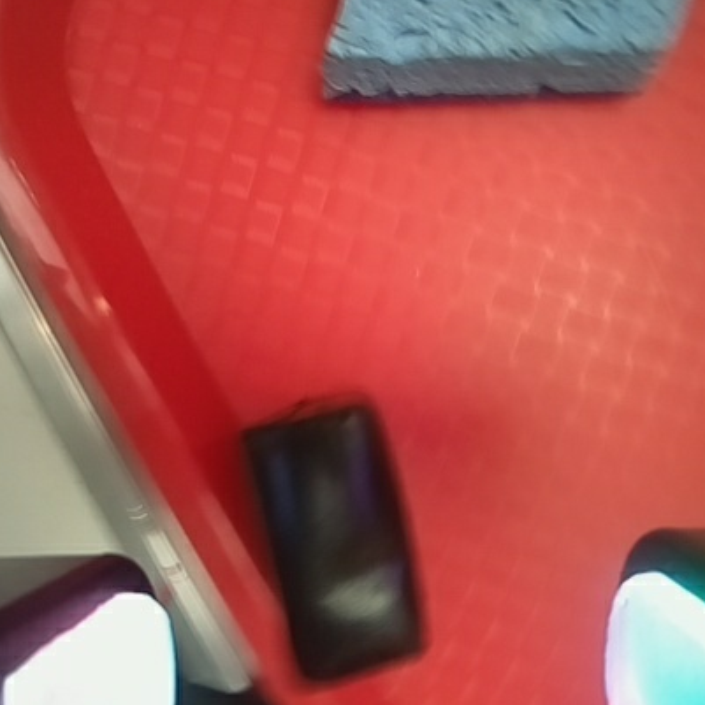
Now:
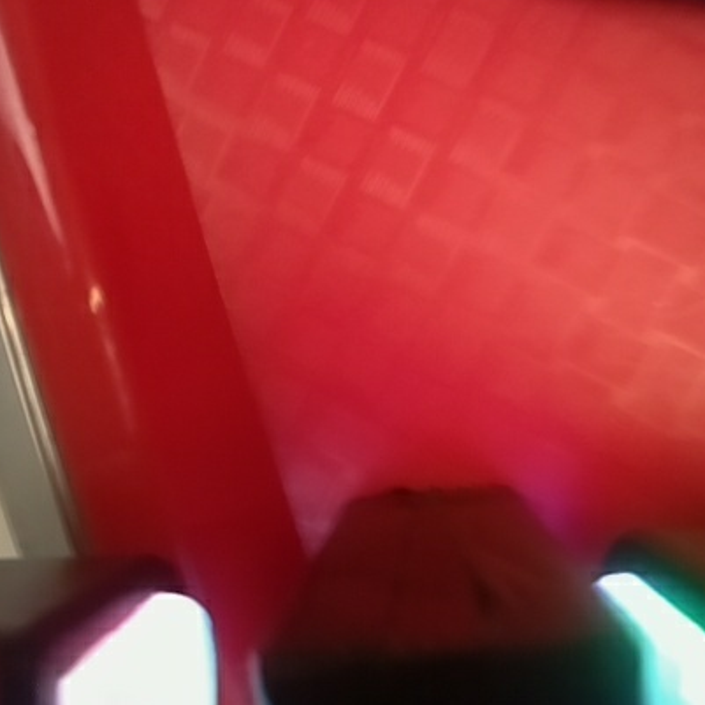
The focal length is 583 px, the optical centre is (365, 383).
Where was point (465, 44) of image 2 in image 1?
[288, 148]
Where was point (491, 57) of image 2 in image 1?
[304, 152]
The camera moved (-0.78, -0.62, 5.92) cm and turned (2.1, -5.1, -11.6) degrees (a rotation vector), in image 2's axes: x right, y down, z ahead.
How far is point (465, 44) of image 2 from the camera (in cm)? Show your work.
Same point in image 1: (288, 148)
Lens distortion: too large to triangulate
Depth by eye ≈ 7.1 cm
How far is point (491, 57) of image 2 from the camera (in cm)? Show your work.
Same point in image 1: (304, 152)
Lens distortion: too large to triangulate
Depth by eye ≈ 7.1 cm
